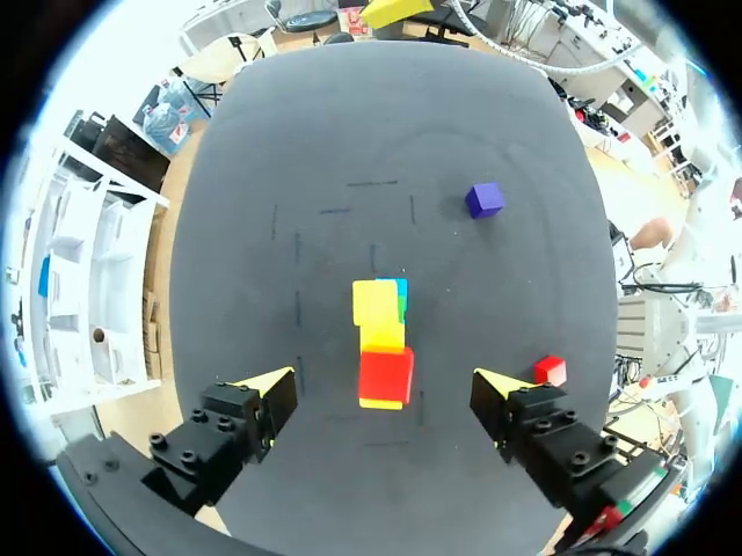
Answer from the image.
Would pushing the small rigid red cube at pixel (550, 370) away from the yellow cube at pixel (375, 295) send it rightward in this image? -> yes
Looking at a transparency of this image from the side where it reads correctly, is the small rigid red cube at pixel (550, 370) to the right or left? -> right
